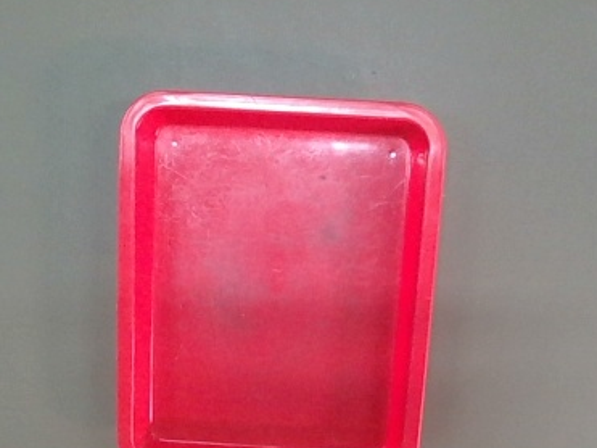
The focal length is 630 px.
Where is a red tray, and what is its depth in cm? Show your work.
Pixel: (280, 216)
Endpoints: (120, 283), (431, 298)
Size in pixels = √((431 − 120)² + (298 − 283)²) = 311 px
True size ≈ 26.3 cm
Distance = focal length × true size ÷ size in pixels = 630 × 26.3 ÷ 311 = 53.3 cm
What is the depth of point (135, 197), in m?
0.518
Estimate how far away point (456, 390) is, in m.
0.563
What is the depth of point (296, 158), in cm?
53.3
